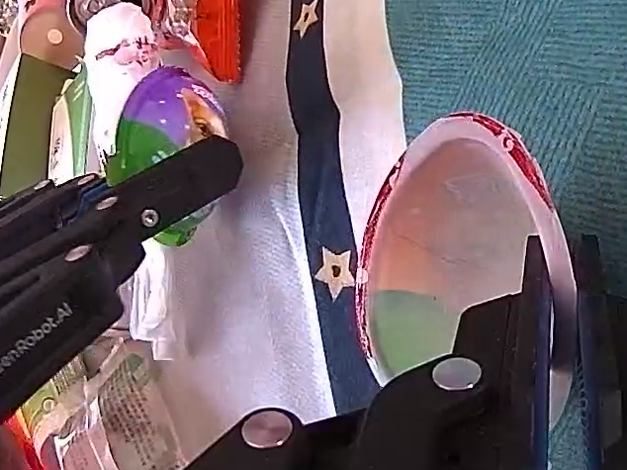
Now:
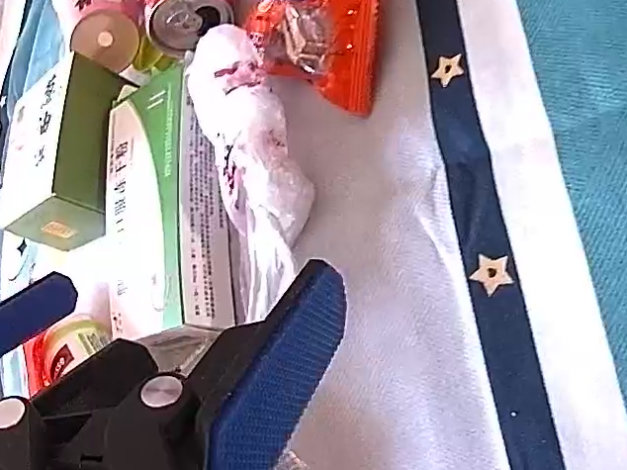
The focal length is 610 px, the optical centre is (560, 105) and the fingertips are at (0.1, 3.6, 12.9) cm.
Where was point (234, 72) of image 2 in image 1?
[116, 52]
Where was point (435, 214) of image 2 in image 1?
[286, 197]
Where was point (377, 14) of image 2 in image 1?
out of view
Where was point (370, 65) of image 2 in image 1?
[237, 25]
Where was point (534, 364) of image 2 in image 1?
[374, 389]
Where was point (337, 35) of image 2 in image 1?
out of view
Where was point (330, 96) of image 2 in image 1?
[208, 66]
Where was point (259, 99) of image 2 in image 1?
[135, 78]
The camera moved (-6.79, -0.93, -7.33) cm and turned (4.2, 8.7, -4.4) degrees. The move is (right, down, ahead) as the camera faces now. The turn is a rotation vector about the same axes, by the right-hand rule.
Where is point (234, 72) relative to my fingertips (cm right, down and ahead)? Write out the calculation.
Same point in image 1: (116, 52)
Lens distortion: too large to triangulate
Depth by eye ≈ 25.4 cm
Right of the camera ≈ -15.1 cm
Down from the camera ≈ -1.5 cm
Offset = (right, down, depth) - fingertips = (-15.1, -1.5, 25.4) - (0.1, 3.6, 12.9) = (-15.2, -5.1, 12.5) cm
Between the fingers? no
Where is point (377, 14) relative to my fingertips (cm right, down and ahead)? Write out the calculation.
Same point in image 1: out of view, so can't triangulate
Depth by eye ≈ 26.4 cm
Right of the camera ≈ -8.2 cm
Down from the camera ≈ -4.1 cm
Offset = (right, down, depth) - fingertips = (-8.2, -4.1, 26.4) - (0.1, 3.6, 12.9) = (-8.3, -7.7, 13.5) cm
Between the fingers? no
